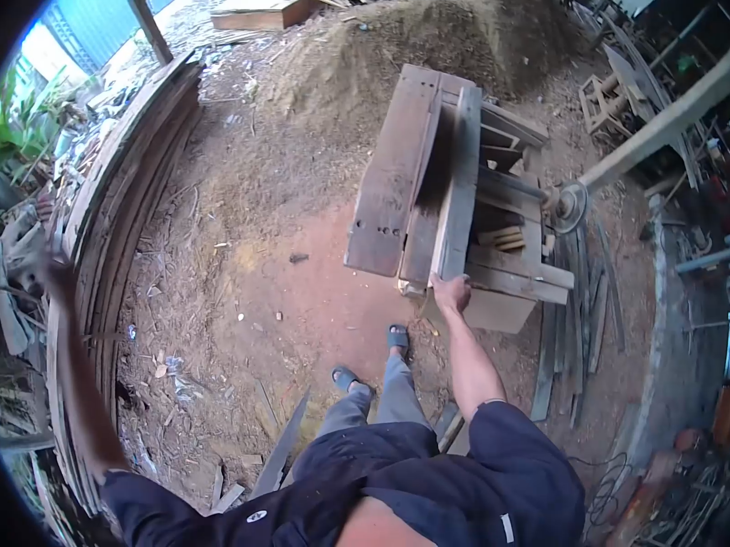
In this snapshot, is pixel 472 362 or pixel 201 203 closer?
pixel 472 362

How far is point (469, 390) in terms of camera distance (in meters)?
0.428

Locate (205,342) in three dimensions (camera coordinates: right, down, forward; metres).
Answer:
(-0.927, 0.396, 1.397)

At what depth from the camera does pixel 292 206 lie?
1.610 meters

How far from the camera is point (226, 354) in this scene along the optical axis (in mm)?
1393

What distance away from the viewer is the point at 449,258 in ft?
2.265

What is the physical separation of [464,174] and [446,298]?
1.267ft

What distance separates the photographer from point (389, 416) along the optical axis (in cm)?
68.6

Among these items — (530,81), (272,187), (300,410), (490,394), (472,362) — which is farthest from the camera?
(530,81)

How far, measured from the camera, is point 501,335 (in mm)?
1436

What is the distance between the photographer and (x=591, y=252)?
149.9 cm

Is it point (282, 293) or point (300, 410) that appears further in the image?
point (282, 293)

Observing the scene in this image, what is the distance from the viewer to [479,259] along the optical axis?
800mm

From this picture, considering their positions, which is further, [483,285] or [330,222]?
[330,222]

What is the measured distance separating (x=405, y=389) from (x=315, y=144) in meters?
1.508

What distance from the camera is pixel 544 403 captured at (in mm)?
1326

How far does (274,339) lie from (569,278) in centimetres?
139.3

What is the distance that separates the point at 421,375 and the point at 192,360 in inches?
51.50

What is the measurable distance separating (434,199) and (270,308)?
1.034 m

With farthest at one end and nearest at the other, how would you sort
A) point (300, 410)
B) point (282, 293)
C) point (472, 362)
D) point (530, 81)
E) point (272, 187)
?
point (530, 81)
point (272, 187)
point (282, 293)
point (300, 410)
point (472, 362)

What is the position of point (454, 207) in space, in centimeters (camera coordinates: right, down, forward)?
(24.5, -18.3, 72.8)

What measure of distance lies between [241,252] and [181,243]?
1.464ft

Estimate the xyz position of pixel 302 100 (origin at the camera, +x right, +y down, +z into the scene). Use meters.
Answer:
(-0.417, -1.080, 1.488)
